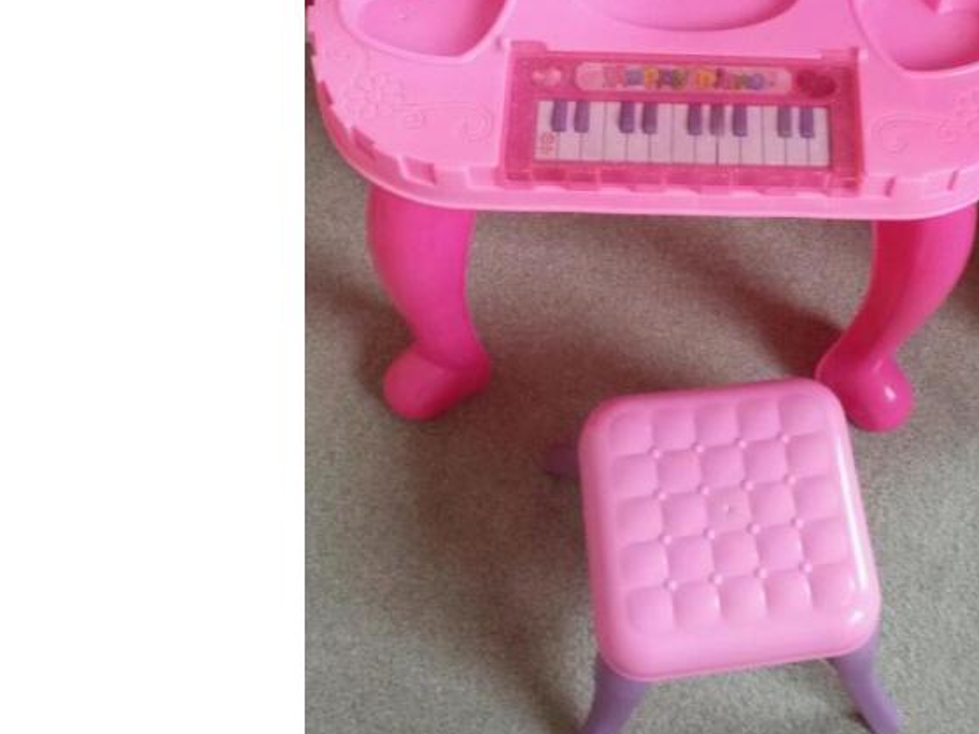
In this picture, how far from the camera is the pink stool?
Approx. 1.26 meters
